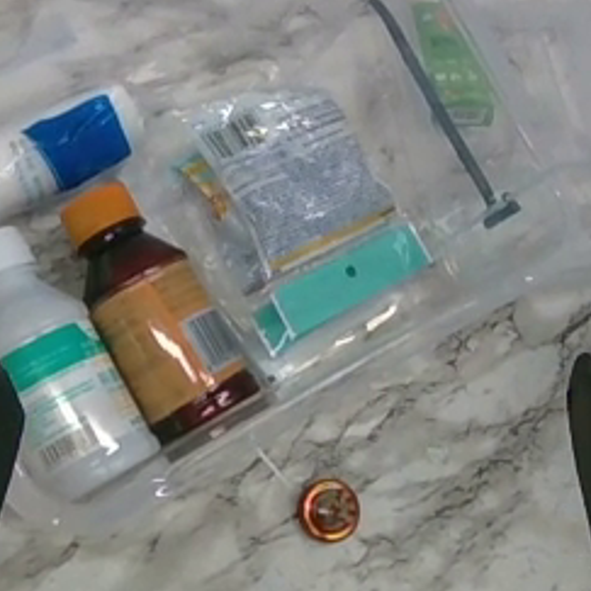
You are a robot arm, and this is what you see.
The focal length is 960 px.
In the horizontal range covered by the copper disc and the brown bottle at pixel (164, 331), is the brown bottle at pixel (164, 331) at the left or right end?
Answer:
Left
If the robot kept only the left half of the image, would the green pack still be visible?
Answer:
No
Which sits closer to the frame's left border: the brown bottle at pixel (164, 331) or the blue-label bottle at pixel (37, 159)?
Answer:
The blue-label bottle
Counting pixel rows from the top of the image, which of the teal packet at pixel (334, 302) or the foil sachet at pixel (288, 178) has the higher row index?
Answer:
The teal packet
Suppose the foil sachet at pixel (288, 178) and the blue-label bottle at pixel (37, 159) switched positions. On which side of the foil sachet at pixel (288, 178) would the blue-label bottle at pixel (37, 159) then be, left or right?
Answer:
Right
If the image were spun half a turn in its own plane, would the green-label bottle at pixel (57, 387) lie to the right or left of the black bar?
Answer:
Right
